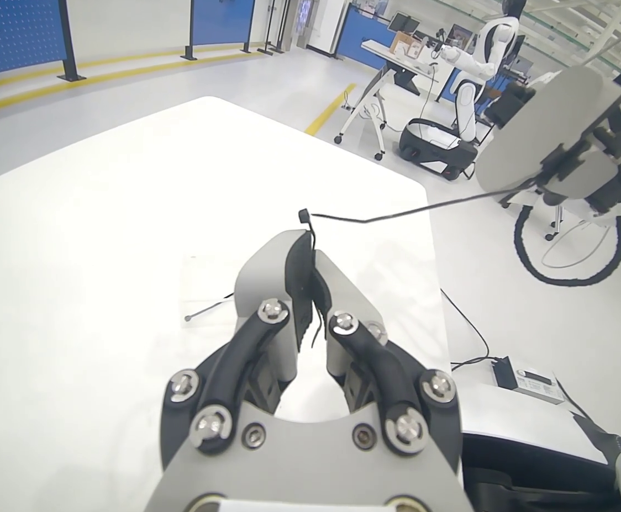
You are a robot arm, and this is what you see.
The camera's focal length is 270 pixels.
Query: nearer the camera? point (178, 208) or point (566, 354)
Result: point (178, 208)
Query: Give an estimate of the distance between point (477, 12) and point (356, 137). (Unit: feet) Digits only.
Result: 14.7
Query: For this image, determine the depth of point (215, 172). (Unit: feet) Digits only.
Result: 1.4
